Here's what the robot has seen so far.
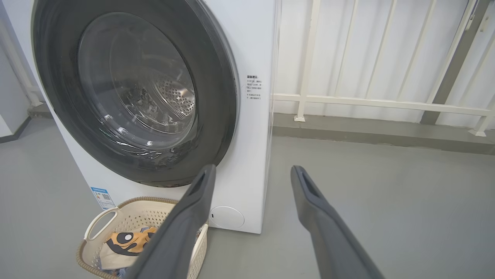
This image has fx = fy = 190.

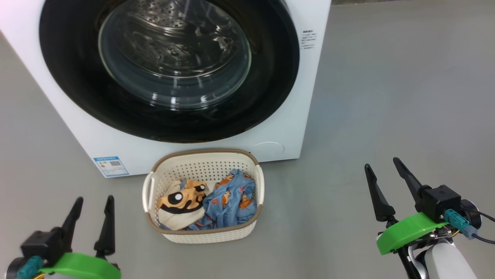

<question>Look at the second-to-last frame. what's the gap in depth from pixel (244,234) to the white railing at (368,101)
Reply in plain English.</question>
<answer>by 54.5 cm</answer>
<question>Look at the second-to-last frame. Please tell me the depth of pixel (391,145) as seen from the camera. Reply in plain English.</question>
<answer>I'd say 114.9 cm.</answer>
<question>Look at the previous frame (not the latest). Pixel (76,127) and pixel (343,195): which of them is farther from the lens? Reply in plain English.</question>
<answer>The farther one is pixel (343,195).</answer>
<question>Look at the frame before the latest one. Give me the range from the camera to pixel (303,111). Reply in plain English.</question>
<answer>That's 126.0 cm.</answer>
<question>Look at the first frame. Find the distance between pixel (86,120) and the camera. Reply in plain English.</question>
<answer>Its depth is about 45.6 cm.</answer>
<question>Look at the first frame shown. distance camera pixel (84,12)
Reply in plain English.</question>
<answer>34.9 cm.</answer>
